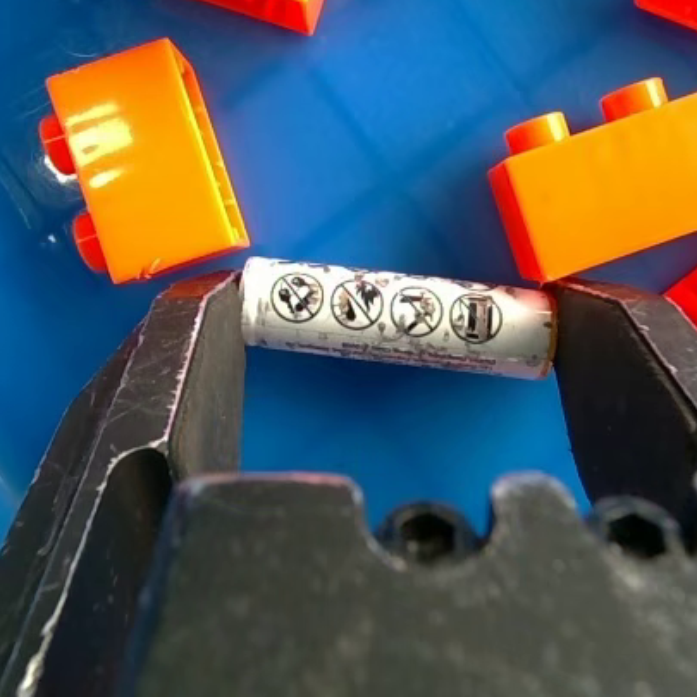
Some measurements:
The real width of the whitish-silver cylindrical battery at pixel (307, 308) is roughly 1.3 cm.
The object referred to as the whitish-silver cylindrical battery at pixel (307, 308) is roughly 4.7 cm long.
